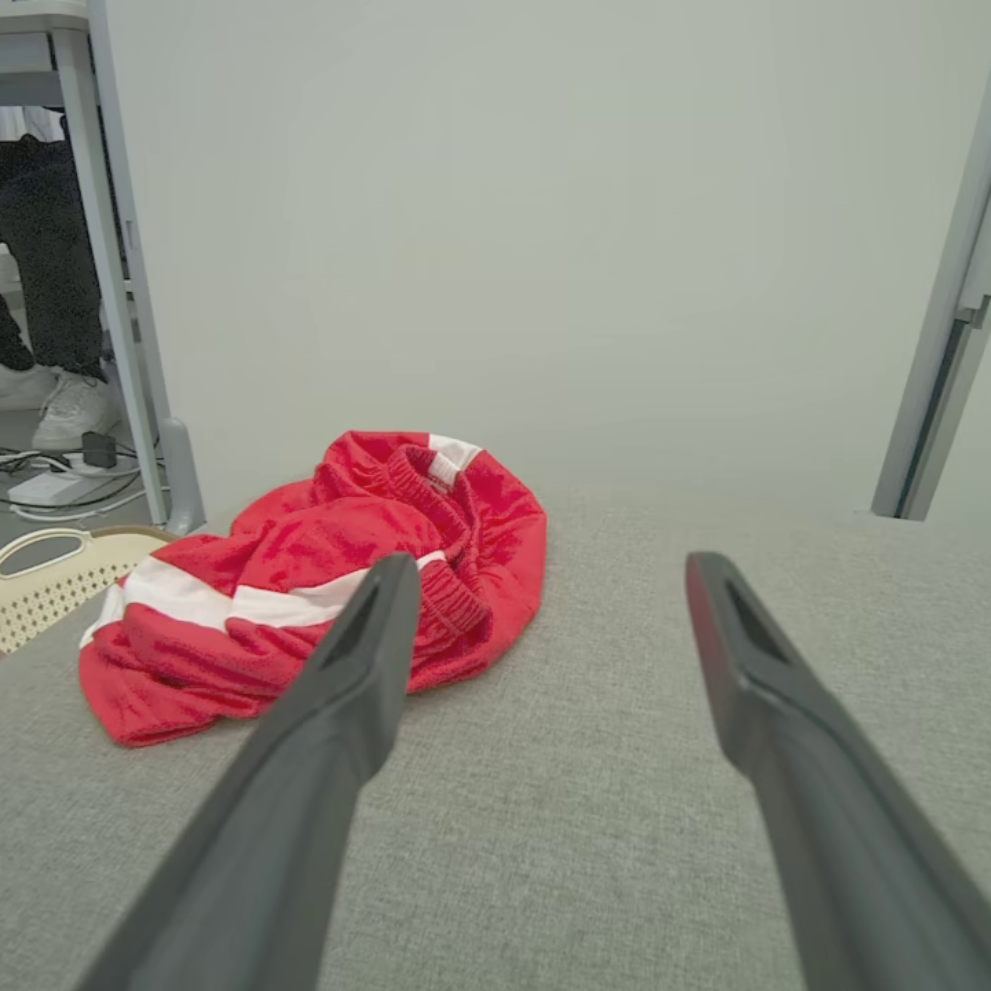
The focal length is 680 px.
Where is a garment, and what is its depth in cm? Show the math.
Position in the image: (306, 591)
Opposite edges: (96, 618), (547, 530)
Size in the image = √((547 − 96)² + (618 − 530)²) = 460 px
Physical size ≈ 23.0 cm
Depth = focal length × physical size / size in the image = 680 × 23.0 / 460 = 34.0 cm
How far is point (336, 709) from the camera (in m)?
0.07
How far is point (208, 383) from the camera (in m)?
0.94
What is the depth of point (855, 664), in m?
0.32
